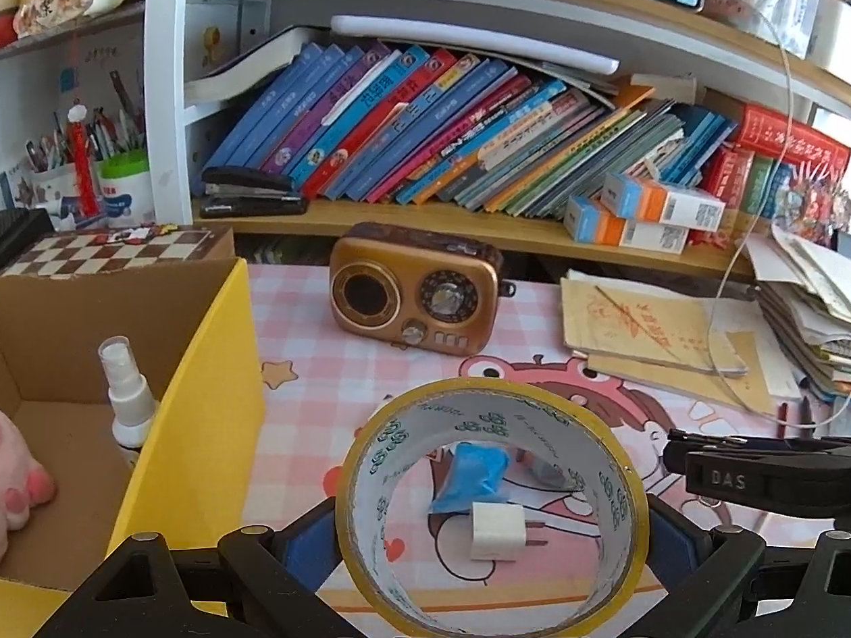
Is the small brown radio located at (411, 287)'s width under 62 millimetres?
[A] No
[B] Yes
A
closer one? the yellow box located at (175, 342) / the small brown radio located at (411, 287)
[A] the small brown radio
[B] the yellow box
B
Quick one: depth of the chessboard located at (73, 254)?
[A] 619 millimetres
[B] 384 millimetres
B
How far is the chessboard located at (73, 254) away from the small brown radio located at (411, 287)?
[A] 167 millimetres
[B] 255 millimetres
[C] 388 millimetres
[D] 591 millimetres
C
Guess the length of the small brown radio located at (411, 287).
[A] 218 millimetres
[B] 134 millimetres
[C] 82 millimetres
B
